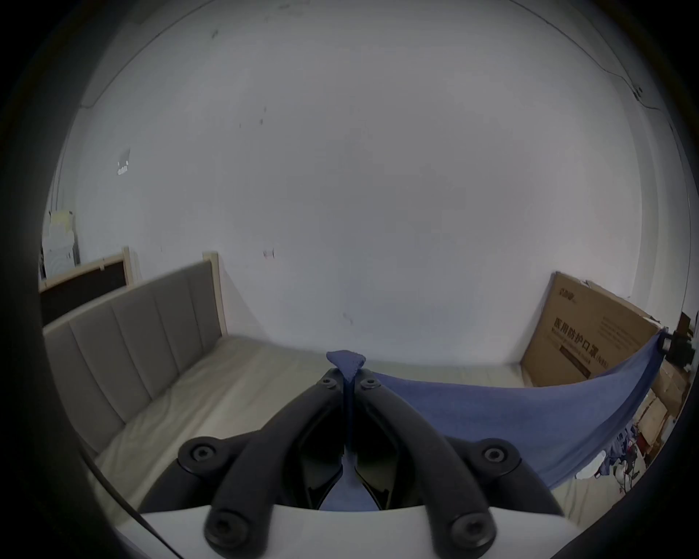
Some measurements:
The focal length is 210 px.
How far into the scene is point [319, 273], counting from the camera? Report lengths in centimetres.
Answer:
76.1 centimetres.
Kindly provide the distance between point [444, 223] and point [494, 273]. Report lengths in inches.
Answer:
I'd say 11.4 inches.
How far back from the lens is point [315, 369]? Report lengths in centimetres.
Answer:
Estimated at 72.4 centimetres.
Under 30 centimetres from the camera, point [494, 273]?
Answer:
no
